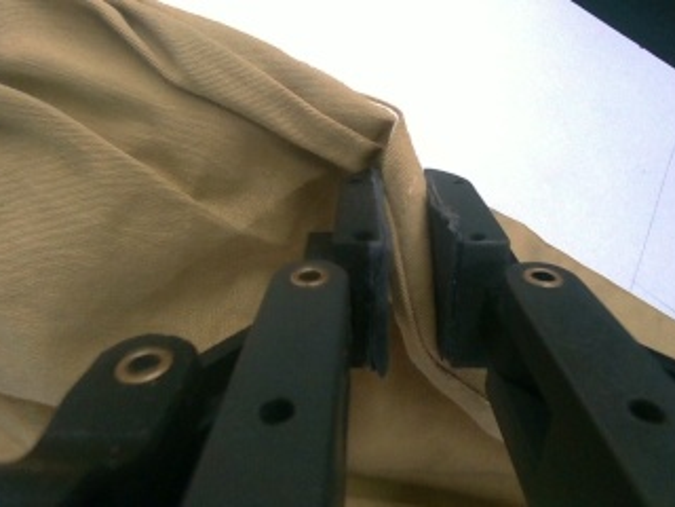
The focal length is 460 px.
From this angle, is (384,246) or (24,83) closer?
(384,246)

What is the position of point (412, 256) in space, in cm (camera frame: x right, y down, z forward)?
(1.7, 0.1, 10.0)

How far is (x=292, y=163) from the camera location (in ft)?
0.439

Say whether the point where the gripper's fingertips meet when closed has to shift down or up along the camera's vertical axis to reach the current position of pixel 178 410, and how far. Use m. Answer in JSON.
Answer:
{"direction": "down", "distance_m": 0.024}

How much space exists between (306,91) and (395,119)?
0.080 feet

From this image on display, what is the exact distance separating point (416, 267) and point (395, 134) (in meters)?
0.037

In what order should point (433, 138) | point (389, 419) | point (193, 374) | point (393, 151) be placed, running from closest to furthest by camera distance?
point (193, 374) → point (393, 151) → point (389, 419) → point (433, 138)

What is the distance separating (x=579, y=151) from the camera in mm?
265

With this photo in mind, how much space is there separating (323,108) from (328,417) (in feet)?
0.293

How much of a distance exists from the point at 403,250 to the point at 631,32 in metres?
0.383

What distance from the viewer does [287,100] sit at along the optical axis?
11.8 cm

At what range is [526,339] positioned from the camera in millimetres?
68

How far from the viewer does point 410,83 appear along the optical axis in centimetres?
25.6

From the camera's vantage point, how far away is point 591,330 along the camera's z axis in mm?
64

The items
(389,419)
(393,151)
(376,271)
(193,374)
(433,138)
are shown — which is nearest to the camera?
(193,374)

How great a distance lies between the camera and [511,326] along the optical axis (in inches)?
2.88

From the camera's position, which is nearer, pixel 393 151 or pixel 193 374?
pixel 193 374

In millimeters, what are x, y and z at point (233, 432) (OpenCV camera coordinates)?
(-12, 20, 52)

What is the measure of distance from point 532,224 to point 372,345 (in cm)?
16.5

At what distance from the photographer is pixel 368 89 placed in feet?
0.803

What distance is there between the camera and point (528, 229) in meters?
0.213

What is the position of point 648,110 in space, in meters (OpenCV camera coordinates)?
(0.220, -0.101, 0.307)

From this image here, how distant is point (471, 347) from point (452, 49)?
24.5cm

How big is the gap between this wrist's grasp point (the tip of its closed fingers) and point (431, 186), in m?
0.016

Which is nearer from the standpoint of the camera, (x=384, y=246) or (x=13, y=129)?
(x=384, y=246)

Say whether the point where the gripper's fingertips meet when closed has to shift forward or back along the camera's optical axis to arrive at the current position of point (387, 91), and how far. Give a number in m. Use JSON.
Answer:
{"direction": "forward", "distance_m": 0.140}

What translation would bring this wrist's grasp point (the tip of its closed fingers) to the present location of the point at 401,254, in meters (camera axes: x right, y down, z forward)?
(0.002, 0.005, -0.007)
